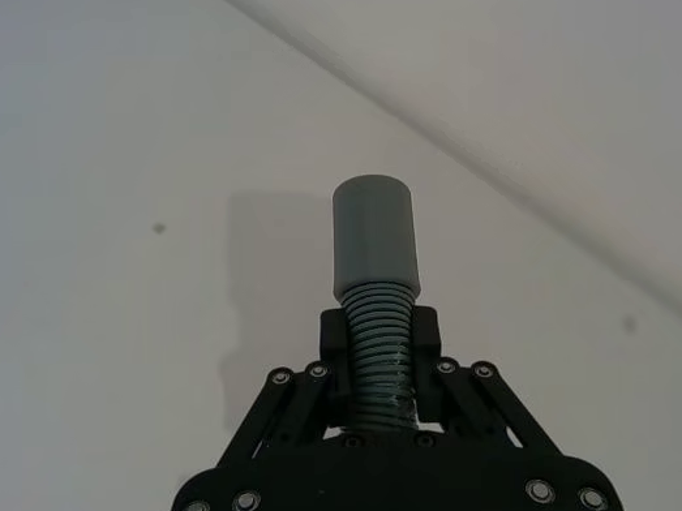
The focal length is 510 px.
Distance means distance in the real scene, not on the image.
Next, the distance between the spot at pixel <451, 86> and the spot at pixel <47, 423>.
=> 25.0 centimetres.
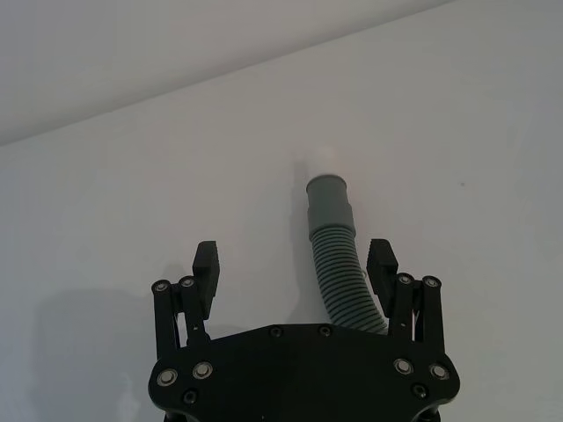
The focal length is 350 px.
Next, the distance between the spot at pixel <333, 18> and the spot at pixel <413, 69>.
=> 10.6 centimetres.
